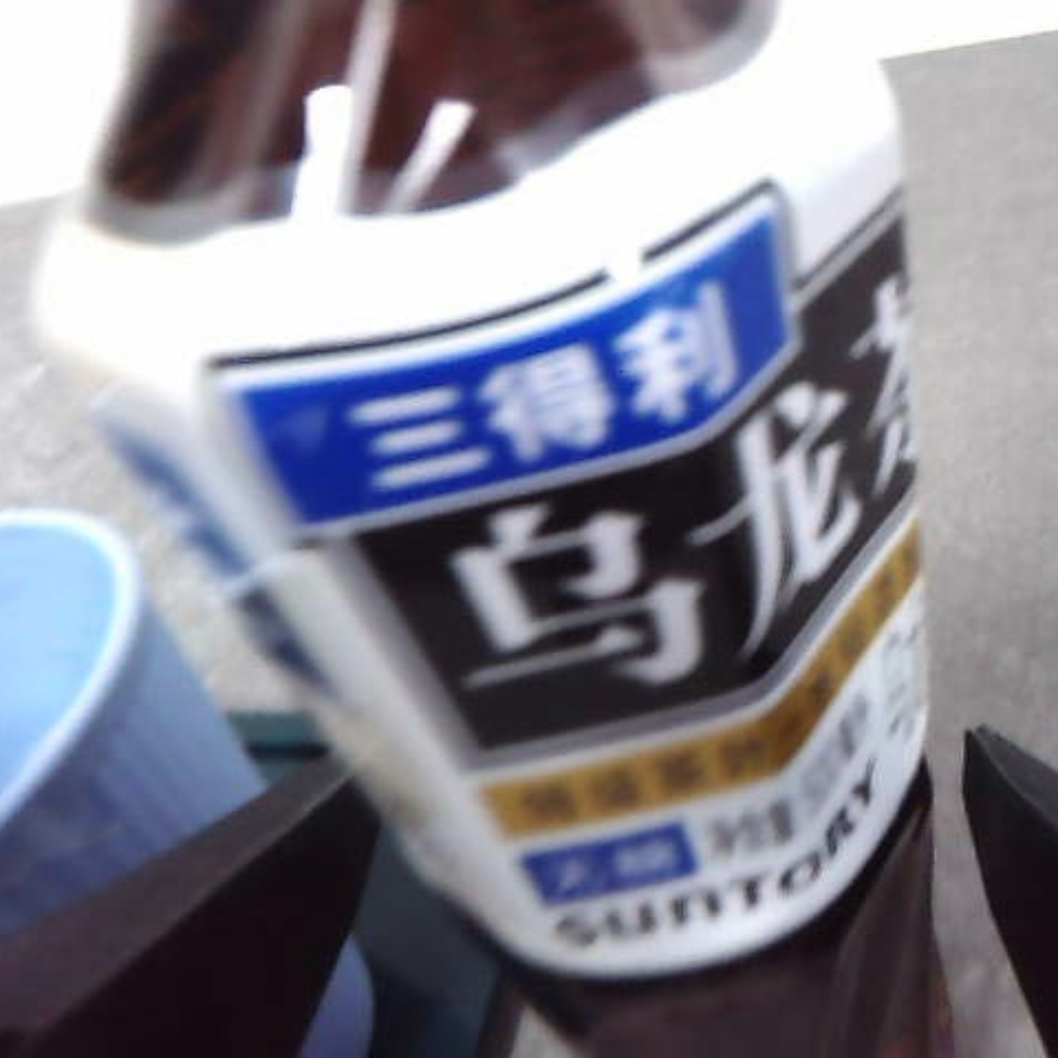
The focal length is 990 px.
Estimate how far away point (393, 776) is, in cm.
7.8
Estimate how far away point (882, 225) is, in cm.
11.7
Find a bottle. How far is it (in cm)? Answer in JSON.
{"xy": [486, 318], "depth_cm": 5.2}
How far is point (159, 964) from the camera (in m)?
0.078
